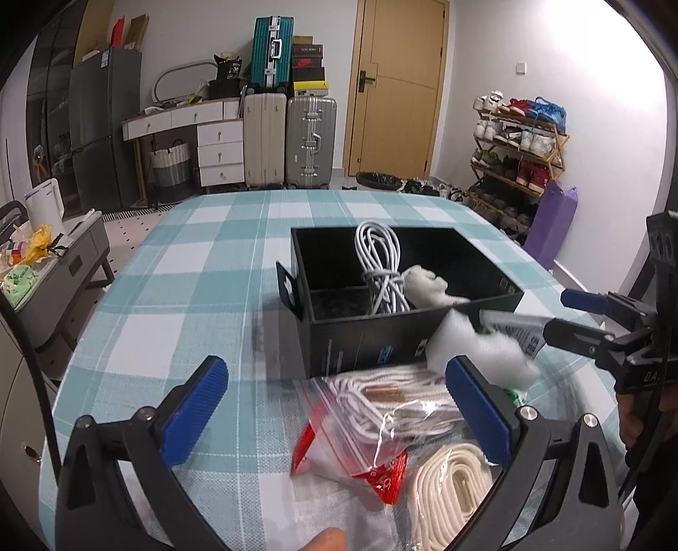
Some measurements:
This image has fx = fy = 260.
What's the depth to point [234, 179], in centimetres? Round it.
Somewhere near 170cm.

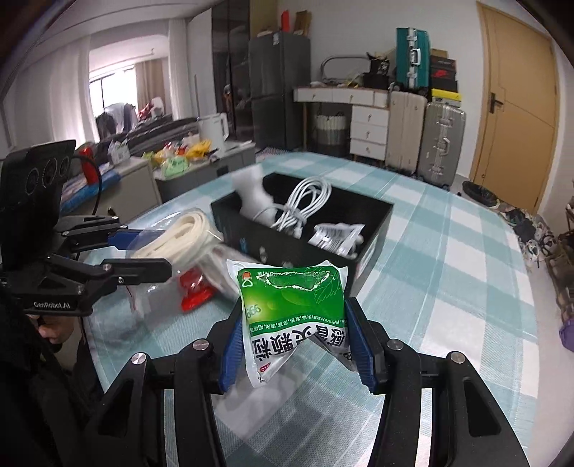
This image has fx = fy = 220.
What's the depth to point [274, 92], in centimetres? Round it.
Somewhere near 190cm.

